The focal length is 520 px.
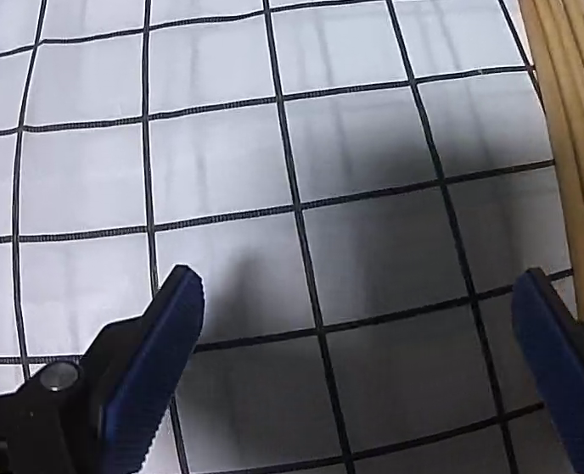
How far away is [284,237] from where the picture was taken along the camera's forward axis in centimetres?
16.0

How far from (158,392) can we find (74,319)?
0.243ft

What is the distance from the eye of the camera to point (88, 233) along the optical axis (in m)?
0.160

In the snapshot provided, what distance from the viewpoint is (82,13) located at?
0.600 ft

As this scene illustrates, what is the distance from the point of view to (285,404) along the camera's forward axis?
14.6 centimetres

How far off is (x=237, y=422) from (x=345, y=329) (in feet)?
0.140

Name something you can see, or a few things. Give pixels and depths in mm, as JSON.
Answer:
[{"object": "white checked cloth", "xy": [233, 47], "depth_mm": 178}]

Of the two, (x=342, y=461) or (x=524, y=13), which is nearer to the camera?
(x=342, y=461)

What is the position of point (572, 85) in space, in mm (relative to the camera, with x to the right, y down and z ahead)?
(104, -54, 166)

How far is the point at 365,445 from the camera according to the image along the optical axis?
0.142m

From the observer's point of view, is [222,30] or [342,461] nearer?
[342,461]

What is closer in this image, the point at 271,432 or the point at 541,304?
the point at 541,304

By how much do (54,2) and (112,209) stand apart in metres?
0.097

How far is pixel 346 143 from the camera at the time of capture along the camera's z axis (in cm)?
16.7

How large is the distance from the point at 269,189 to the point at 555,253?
0.095 m

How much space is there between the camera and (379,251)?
157 mm

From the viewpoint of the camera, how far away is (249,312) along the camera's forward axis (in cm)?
15.4

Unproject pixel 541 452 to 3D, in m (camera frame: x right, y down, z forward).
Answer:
(0.073, 0.070, 0.138)
